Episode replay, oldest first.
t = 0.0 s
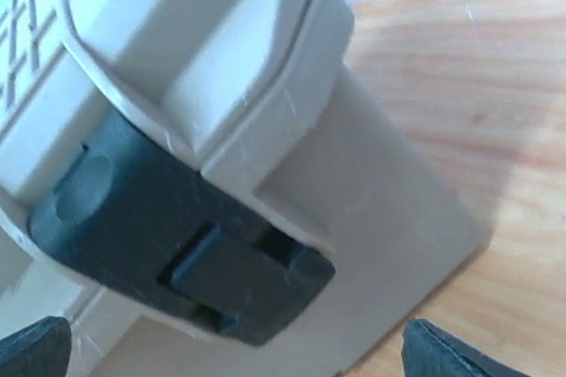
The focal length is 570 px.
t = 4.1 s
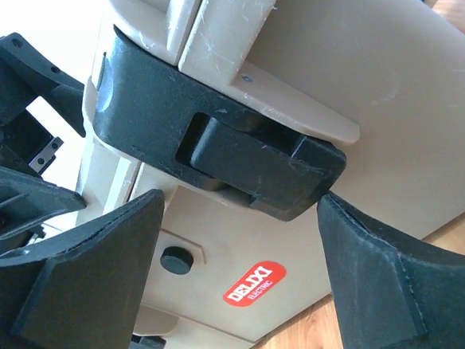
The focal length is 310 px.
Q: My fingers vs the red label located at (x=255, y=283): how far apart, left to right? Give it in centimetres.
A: right: 0.8
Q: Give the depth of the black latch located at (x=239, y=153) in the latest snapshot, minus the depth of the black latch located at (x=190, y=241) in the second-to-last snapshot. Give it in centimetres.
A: -7.1
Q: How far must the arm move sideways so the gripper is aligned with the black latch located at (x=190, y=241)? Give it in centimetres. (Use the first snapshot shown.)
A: left: 1.6
